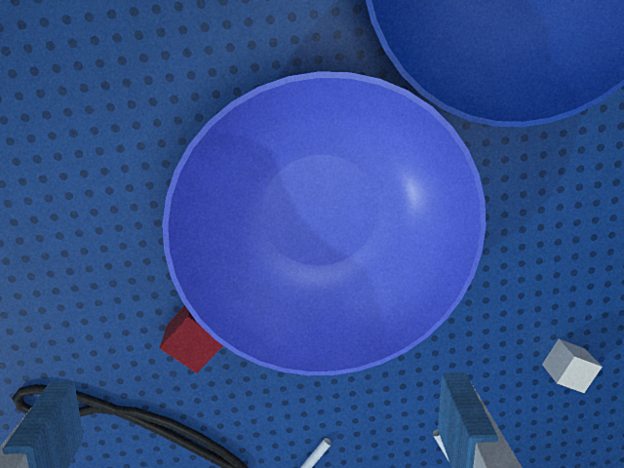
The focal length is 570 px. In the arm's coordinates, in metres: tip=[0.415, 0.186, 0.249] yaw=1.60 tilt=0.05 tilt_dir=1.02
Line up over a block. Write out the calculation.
Block: at (188, 341)
Going straight down, the gripper lands at: (264, 173)
Error right in the picture ≈ -0.052 m
Error up in the picture ≈ -0.102 m
Picture right, in the arm's axes = (cos(yaw), sin(yaw)) = (cos(1.60), sin(1.60)) = (-0.029, 1.000)
Picture up, in the arm's axes = (-sin(yaw), cos(yaw)) = (-1.000, -0.029)
Move = error right × picture right + error up × picture up = -0.052 × (-0.029, 1.000) + (-0.102) × (-1.000, -0.029) = (0.104, -0.049) m
Goal = tip + move = (0.415, 0.186) + (0.104, -0.049) = (0.519, 0.137) m
Distance to move = √(0.104² + (-0.049)²) = 0.115 m
Lined up before the move (within 0.02 m)? 0.115 ≥ 0.02, so no
